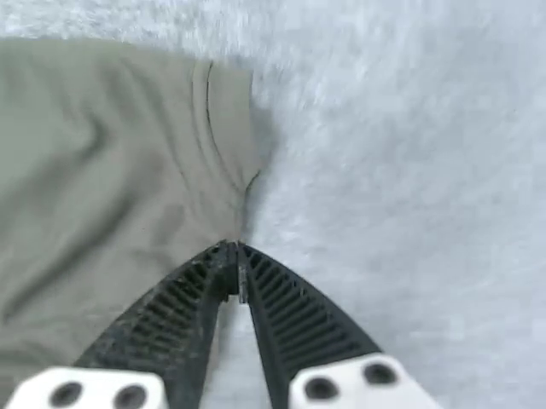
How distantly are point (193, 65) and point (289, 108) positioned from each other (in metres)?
0.054

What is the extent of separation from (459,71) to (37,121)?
22.1 cm

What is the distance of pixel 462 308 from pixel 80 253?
0.211 m

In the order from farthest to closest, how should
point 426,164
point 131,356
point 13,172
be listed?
point 426,164, point 13,172, point 131,356

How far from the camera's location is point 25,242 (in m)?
0.182

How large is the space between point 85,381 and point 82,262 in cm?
12.8

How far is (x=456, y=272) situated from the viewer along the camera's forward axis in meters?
0.225

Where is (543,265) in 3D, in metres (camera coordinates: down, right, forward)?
(0.039, 0.165, 0.232)

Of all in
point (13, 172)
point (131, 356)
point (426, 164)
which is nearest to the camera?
point (131, 356)

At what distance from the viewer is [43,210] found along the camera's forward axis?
0.182 m

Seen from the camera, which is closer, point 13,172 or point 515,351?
point 13,172

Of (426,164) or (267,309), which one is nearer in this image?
(267,309)

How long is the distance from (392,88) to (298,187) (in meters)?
0.075

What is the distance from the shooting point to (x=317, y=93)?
0.679 feet

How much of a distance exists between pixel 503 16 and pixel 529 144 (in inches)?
2.92

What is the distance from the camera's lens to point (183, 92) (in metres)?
0.193

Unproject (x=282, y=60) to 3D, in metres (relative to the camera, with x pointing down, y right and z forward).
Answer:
(-0.073, 0.007, 0.203)

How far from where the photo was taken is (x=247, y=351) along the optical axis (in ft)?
0.709

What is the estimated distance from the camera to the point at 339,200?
0.213 meters

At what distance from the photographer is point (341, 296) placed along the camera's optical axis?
0.219 m

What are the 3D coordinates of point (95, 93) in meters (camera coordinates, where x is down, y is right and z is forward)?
(-0.051, -0.083, 0.187)

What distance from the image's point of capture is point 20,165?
0.597 ft

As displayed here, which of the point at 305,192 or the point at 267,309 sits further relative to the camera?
the point at 305,192
